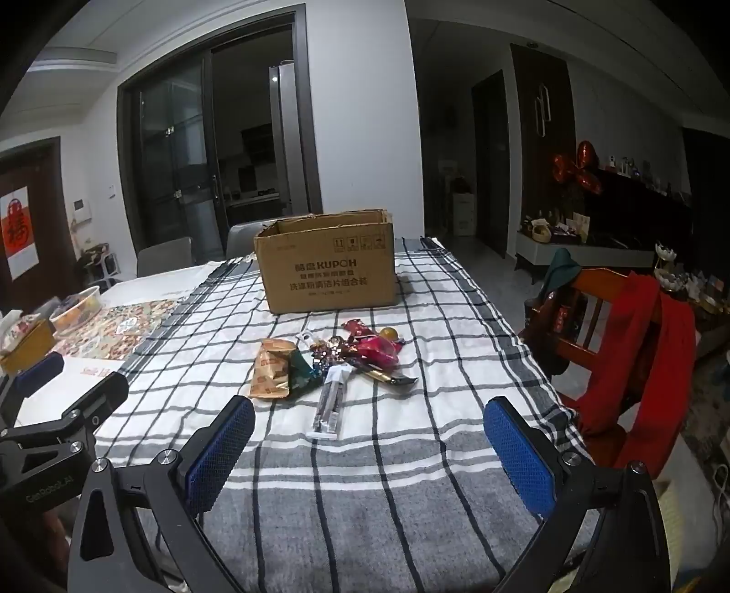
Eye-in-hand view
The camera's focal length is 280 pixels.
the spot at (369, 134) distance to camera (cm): 132.8
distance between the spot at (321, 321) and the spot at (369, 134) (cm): 132.5
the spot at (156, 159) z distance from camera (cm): 136.5
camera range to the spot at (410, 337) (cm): 40.9
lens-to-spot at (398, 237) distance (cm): 163.2
